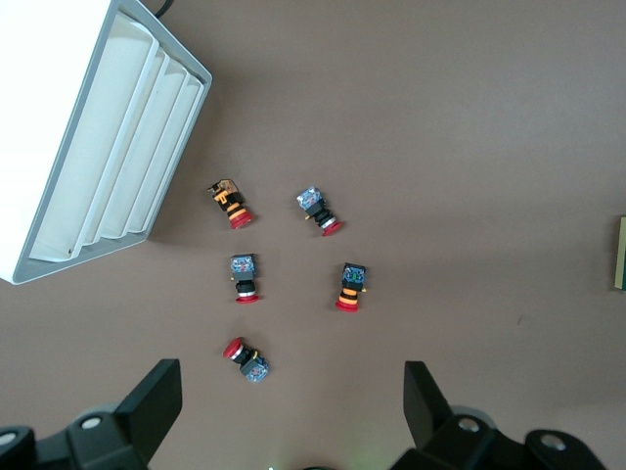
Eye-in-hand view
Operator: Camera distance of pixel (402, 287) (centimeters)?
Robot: 64.1 cm
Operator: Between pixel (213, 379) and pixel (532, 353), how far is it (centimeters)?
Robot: 56.2 cm
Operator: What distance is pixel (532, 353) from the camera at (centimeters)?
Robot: 65.9 cm
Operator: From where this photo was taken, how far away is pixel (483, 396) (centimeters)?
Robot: 67.0 cm
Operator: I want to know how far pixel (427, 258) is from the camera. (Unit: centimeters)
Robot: 63.4 cm
